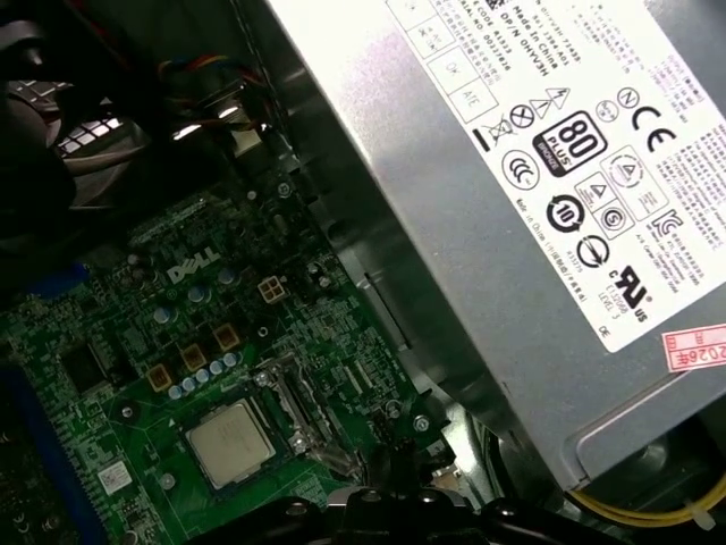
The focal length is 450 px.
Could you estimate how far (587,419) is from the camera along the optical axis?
0.077 meters

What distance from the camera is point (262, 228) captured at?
0.733 feet

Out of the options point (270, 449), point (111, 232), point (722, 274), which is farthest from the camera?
point (270, 449)

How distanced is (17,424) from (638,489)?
0.295m

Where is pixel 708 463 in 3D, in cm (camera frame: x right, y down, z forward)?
(17.0, 9.1, 21.7)

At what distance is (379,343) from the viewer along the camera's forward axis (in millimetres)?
219

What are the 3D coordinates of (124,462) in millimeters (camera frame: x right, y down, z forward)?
(-113, 88, 212)

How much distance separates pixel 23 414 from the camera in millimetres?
204

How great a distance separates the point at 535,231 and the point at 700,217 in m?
0.030

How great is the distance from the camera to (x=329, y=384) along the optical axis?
216 mm

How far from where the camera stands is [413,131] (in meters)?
0.082

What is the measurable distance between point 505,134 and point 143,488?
0.222 metres

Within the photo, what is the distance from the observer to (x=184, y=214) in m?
0.224

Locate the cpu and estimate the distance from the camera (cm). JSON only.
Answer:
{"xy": [230, 442], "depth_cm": 20.8}

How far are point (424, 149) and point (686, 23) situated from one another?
0.055m

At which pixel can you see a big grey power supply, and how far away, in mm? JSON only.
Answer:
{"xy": [545, 169], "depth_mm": 81}

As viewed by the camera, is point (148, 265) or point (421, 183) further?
point (148, 265)

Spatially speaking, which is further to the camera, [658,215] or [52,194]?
[52,194]

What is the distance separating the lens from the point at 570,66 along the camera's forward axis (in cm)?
8.2
